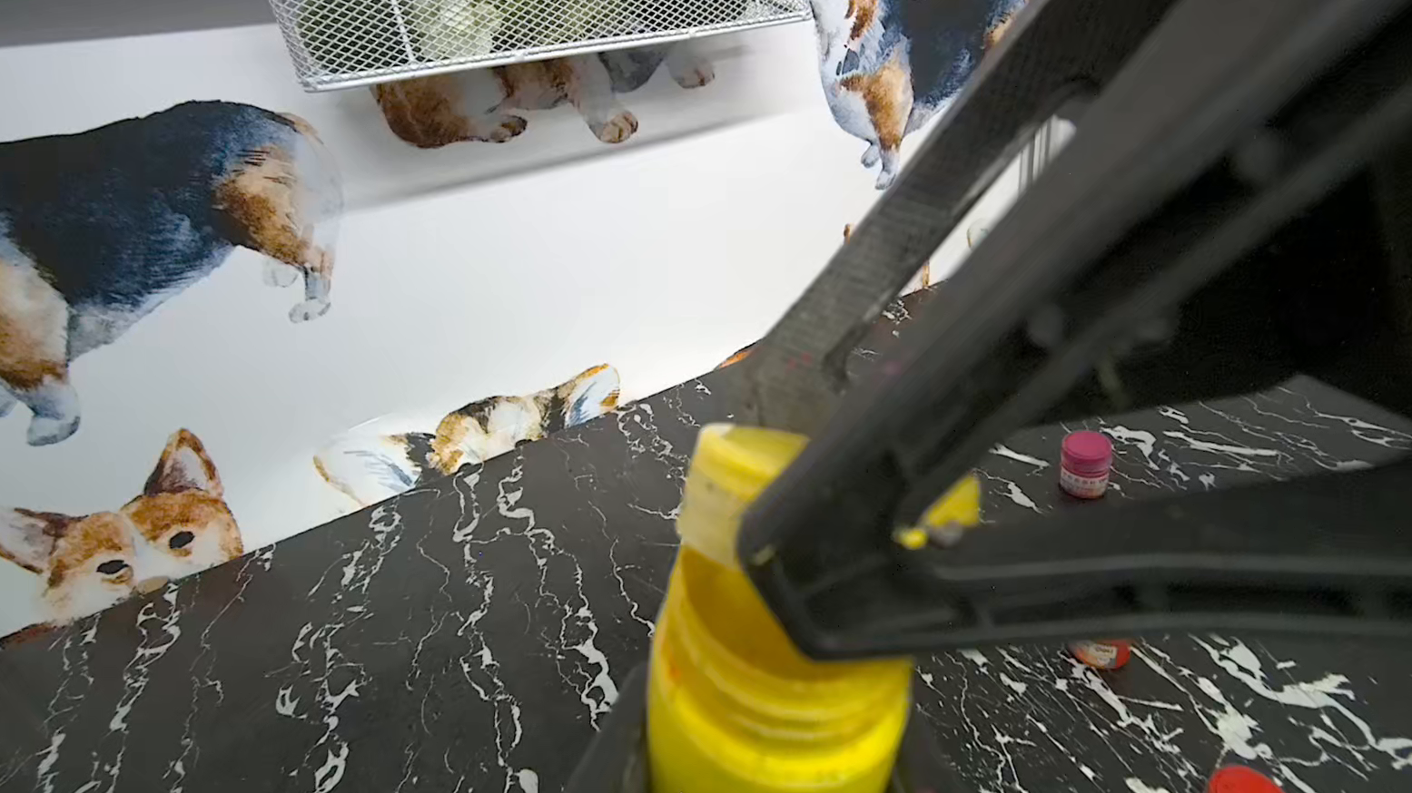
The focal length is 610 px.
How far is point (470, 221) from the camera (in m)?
0.571
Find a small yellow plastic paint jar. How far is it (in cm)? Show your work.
Pixel: (775, 732)
Opposite edges: (654, 637), (910, 688)
Size in the image = sqrt((910 - 654)^2 + (688 - 637)^2) = 261 px
Actual size ≈ 3.0 cm
Distance from the camera = focal length * actual size / size in the image = 610 * 3.0 / 261 = 7.0 cm
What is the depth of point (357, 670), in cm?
39.7
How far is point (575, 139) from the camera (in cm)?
59.5
